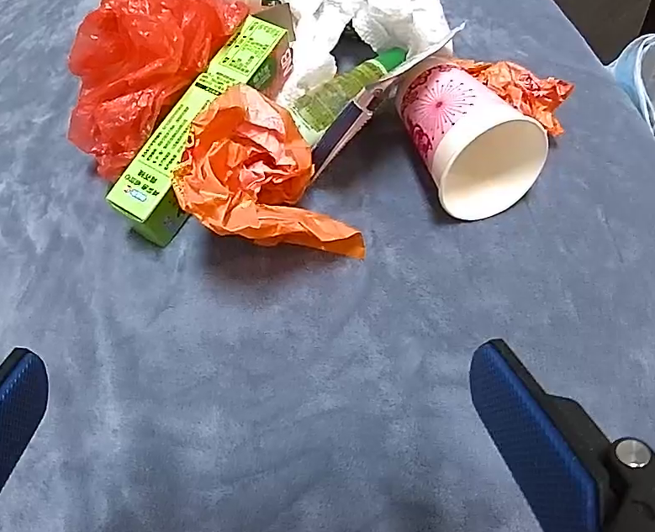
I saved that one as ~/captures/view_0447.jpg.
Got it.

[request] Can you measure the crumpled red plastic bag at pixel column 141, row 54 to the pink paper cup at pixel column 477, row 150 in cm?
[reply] 18.6 centimetres
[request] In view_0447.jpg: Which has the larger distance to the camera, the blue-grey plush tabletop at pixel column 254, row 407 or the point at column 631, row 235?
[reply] the point at column 631, row 235
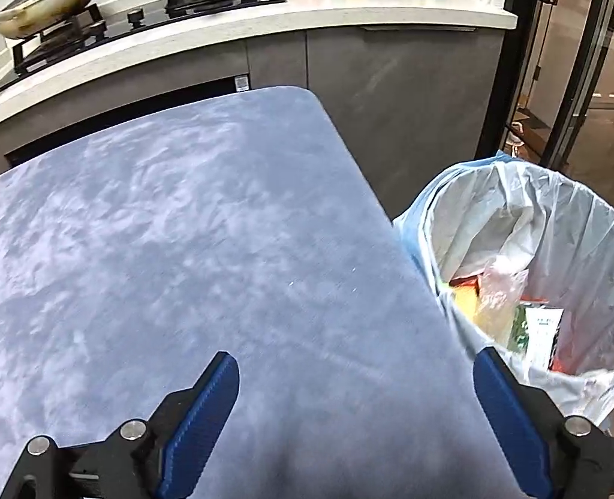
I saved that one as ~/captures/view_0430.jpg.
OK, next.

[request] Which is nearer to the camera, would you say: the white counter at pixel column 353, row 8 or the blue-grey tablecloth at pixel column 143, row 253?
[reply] the blue-grey tablecloth
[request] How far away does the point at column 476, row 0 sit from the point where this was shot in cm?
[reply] 74.0 centimetres
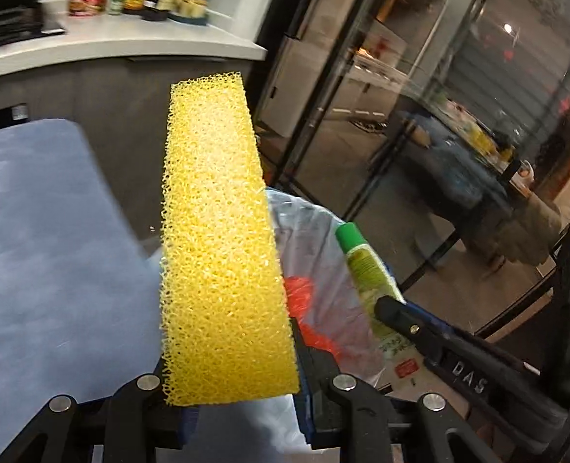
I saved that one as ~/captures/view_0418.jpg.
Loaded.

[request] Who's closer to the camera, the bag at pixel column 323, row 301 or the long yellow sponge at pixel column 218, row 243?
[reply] the long yellow sponge
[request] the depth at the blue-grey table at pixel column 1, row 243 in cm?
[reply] 17.6 centimetres
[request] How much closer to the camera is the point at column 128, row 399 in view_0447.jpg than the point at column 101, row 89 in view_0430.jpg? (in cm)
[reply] 35.8 centimetres
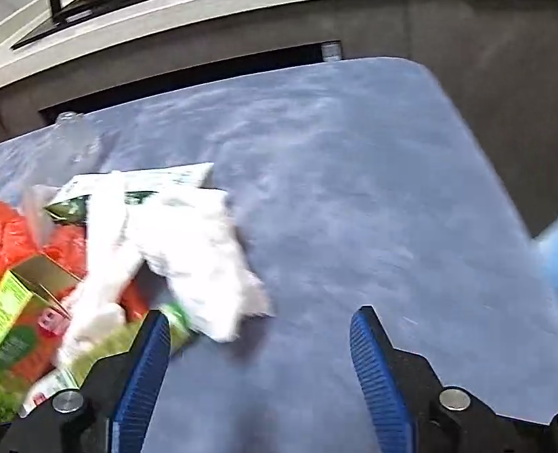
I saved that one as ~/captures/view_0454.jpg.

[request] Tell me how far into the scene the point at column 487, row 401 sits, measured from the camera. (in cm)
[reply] 17.1 centimetres
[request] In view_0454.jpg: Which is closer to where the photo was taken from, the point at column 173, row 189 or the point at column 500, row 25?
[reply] the point at column 173, row 189
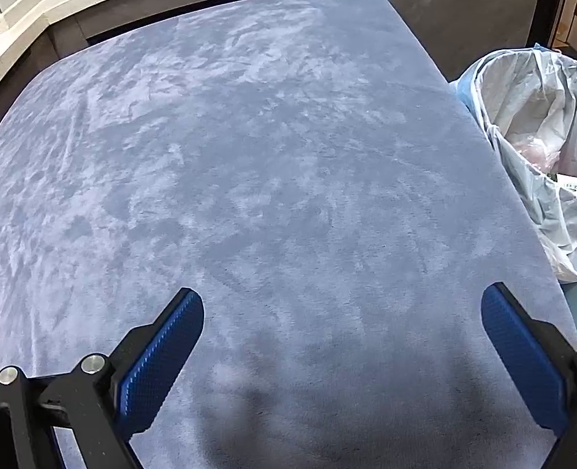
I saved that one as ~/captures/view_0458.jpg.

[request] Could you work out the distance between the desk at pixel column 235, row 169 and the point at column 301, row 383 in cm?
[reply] 16.7 centimetres
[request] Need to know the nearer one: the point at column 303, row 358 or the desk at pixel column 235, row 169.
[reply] the point at column 303, row 358
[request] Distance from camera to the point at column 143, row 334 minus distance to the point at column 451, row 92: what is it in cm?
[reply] -19.6 centimetres
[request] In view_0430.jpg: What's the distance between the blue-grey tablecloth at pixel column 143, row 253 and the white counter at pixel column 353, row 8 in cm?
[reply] 60.8 centimetres
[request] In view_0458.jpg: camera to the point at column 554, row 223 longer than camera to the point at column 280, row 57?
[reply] no
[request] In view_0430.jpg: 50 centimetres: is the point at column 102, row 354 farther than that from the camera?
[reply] no
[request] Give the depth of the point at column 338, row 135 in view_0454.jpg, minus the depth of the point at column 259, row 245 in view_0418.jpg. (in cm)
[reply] 27.0 centimetres
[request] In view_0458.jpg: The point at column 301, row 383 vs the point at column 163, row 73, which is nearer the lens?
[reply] the point at column 301, row 383
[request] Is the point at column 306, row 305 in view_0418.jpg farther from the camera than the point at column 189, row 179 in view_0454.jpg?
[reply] yes
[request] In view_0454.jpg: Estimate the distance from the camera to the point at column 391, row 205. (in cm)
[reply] 27.6 centimetres
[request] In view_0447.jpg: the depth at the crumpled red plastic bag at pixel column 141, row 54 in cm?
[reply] 24.5 centimetres
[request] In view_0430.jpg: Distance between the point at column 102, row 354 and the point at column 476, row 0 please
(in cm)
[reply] 107.0 centimetres
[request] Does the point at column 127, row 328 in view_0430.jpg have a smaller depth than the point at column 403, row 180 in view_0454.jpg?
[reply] yes
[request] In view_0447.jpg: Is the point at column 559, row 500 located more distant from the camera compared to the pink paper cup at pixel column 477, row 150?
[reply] no
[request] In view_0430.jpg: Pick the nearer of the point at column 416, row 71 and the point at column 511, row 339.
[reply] the point at column 511, row 339
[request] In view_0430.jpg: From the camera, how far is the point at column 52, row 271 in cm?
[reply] 29.0 centimetres
